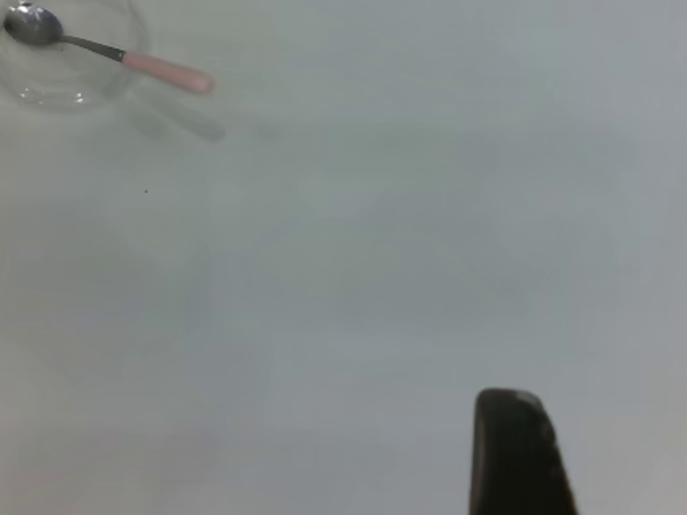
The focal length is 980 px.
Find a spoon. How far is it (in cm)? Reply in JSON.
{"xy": [31, 23], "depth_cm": 56.0}
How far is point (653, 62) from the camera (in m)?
0.567
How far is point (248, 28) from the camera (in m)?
0.569
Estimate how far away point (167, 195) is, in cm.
51.6
